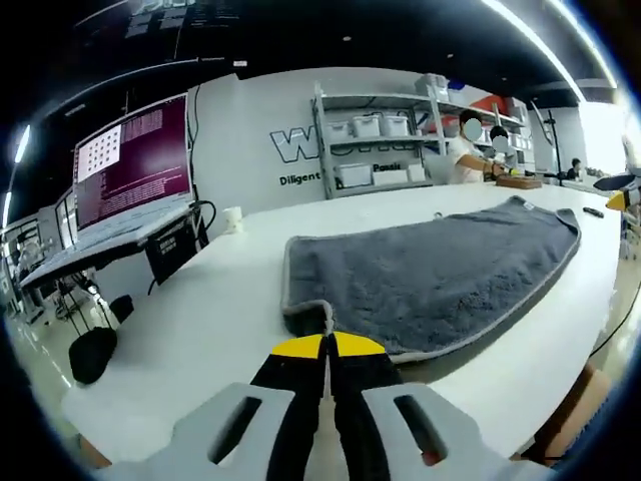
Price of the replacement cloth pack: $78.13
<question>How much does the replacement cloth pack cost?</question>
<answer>$78.13</answer>
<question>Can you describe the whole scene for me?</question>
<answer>A wide, fisheye view looks across a white table with a grey cloth spread on it and a black, white and yellow gripper in the foreground. On the left is a screen with a purple display, and at the back are shelves holding pale bins beside a white wall with lettering. A few people are in the background, under a dark ceiling with bright strip lights.</answer>
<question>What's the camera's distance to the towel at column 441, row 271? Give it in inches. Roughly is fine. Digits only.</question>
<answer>9</answer>
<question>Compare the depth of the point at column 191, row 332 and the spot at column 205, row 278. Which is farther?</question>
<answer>spot at column 205, row 278</answer>
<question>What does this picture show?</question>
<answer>A gripper with yellow-tipped jaws is at the edge of a grey cloth lying on a white table in a workshop-like room.</answer>
